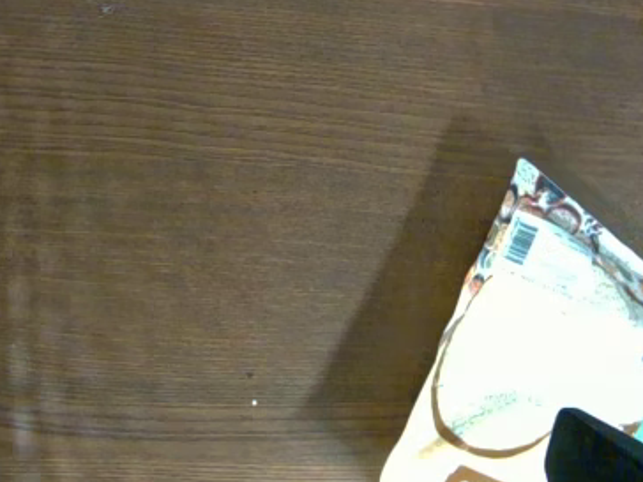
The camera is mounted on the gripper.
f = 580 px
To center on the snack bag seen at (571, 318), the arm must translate right.
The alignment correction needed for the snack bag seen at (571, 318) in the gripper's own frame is 167 mm to the right and 105 mm down.
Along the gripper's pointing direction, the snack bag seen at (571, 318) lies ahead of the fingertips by 194 mm.
